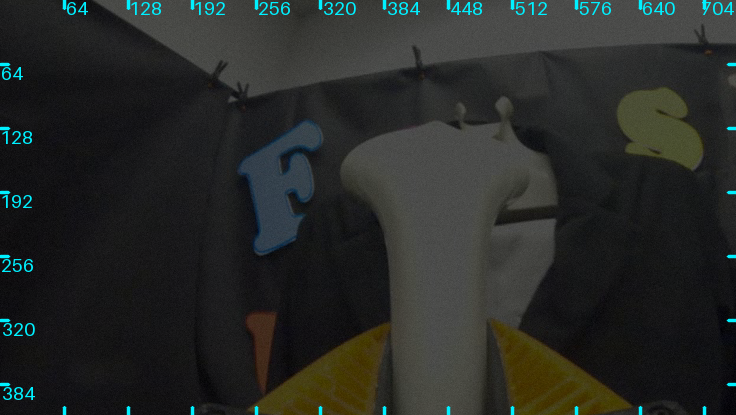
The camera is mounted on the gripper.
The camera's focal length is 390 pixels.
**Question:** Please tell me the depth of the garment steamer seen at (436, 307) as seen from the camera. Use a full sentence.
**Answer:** The garment steamer seen at (436, 307) lies at roughly 119 mm from the camera.

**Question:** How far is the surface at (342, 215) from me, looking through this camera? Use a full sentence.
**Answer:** Measured from the camera, the surface at (342, 215) is 364 mm away.

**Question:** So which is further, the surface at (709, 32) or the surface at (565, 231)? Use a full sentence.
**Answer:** Checking the surface at (709, 32) against the surface at (565, 231), the farther from the camera turns out to be the surface at (709, 32).

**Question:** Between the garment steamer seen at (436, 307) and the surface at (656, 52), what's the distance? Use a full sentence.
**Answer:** The segment joining the garment steamer seen at (436, 307) and the surface at (656, 52) has a length of 1071 mm.

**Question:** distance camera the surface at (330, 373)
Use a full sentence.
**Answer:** Along the camera's viewing axis, the surface at (330, 373) is 108 mm out.

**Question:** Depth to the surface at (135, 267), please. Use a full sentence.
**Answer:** From where the picture was taken, the surface at (135, 267) is about 754 mm away.

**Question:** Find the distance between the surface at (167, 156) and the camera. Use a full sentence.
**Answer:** The surface at (167, 156) has a depth from the camera of 895 mm.

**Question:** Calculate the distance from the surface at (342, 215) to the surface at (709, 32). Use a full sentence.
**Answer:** The distance from the surface at (342, 215) to the surface at (709, 32) is 1193 mm.

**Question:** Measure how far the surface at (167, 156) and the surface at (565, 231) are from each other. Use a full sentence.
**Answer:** From the surface at (167, 156) to the surface at (565, 231) it is 933 mm.

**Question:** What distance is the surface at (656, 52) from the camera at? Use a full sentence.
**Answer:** Along the camera's viewing axis, the surface at (656, 52) is 731 mm out.

